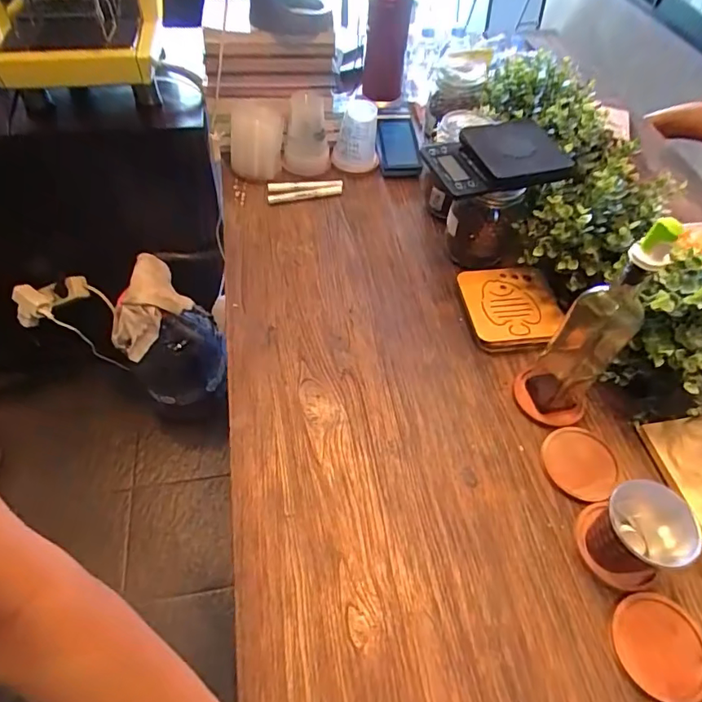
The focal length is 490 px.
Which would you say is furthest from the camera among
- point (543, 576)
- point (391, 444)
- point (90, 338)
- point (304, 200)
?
point (90, 338)

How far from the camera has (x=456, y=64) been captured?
0.983 m

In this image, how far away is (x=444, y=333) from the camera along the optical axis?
75.4 cm

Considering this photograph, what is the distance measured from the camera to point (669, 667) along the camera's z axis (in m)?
0.501

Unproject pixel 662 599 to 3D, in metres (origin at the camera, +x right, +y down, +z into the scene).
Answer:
(0.342, 0.273, 0.538)

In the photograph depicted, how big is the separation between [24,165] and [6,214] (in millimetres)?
140

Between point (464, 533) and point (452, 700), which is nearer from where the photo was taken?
point (452, 700)

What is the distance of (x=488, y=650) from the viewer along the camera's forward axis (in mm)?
511

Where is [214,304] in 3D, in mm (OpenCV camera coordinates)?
(-356, -122, 1272)

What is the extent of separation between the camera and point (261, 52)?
0.878m

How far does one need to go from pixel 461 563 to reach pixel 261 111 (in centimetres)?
77.4

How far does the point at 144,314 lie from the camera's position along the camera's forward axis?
1172 mm

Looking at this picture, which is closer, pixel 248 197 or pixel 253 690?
pixel 253 690

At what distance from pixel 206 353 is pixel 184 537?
508mm

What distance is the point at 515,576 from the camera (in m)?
0.550

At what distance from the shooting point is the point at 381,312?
0.776m

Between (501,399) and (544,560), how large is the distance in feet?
0.701

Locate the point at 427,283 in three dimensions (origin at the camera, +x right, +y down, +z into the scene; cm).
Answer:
(13.1, -11.6, 82.8)

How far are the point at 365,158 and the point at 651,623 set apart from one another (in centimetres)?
89.6

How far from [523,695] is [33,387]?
54.67 inches

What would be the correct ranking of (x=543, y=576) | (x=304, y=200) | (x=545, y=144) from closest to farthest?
(x=543, y=576)
(x=545, y=144)
(x=304, y=200)

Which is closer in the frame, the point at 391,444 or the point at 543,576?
the point at 543,576

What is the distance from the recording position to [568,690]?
491 millimetres
